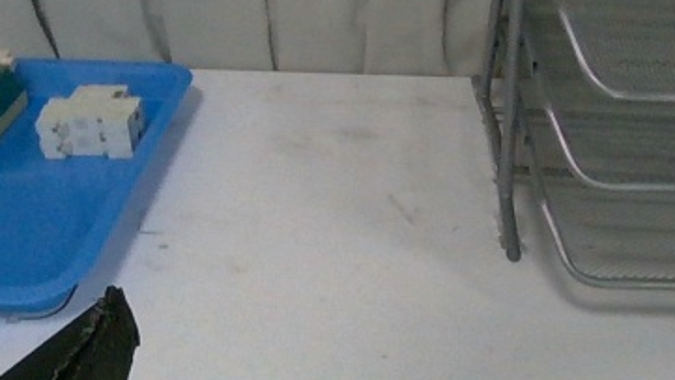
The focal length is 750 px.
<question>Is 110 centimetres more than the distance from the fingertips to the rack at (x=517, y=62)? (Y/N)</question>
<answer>Y</answer>
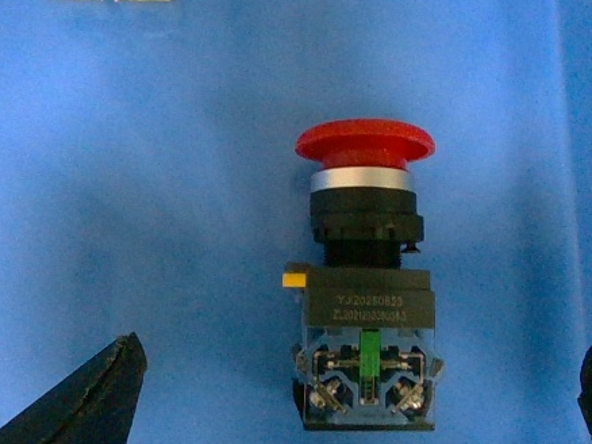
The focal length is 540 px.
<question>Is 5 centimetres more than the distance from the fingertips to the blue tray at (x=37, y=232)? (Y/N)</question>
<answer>N</answer>
